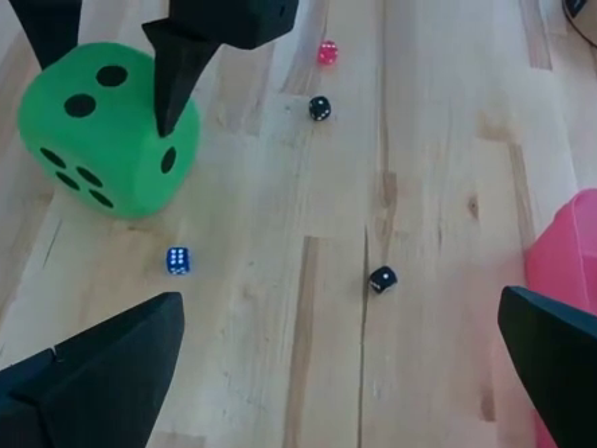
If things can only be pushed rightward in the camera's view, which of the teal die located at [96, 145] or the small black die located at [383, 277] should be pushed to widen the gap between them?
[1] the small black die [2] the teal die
1
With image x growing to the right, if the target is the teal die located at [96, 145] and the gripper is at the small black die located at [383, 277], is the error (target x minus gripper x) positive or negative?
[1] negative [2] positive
1
